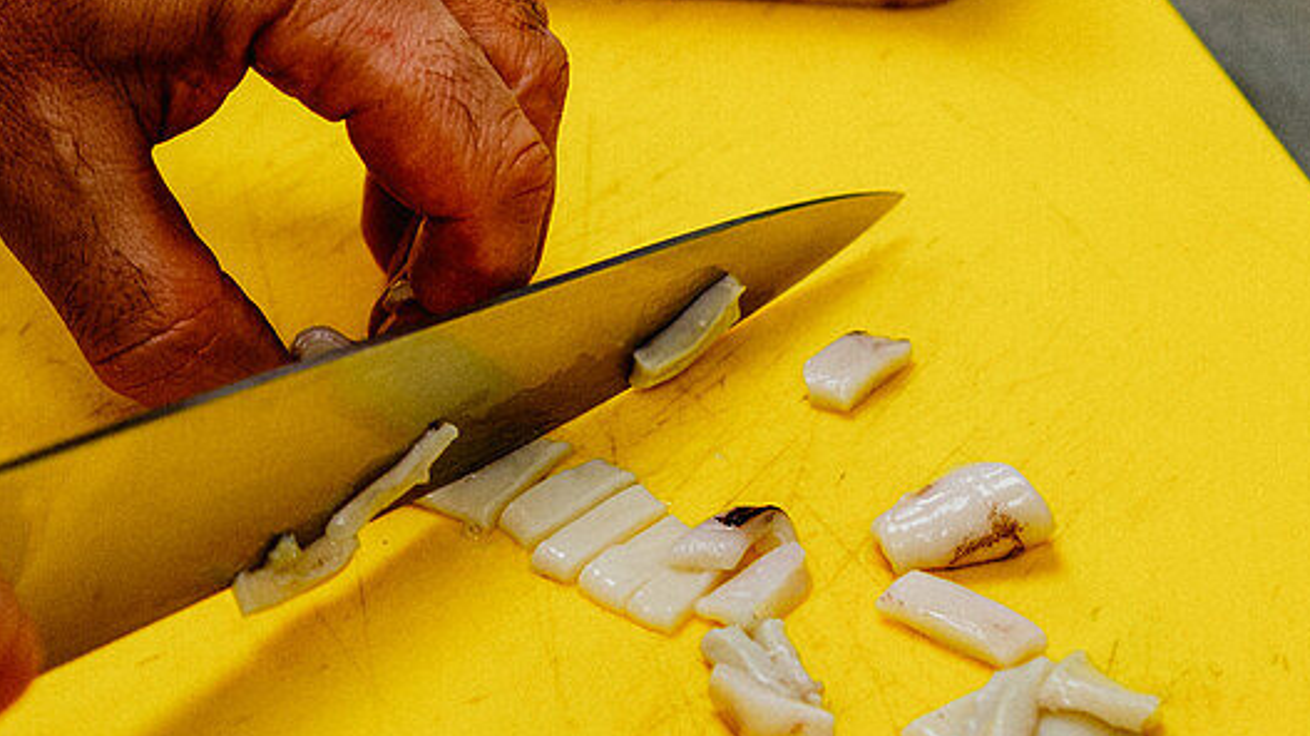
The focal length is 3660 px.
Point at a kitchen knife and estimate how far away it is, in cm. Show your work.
Pixel: (349, 428)
Endpoints: (3, 568), (898, 200)
Apparent size = √((898 - 3)² + (568 - 200)²) = 968 px
Real size ≈ 16.5 cm
Depth = focal length × real size / apparent size = 3660 × 16.5 / 968 = 62.4 cm
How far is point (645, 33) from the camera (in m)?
0.76
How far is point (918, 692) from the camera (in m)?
0.64
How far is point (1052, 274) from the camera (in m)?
0.71
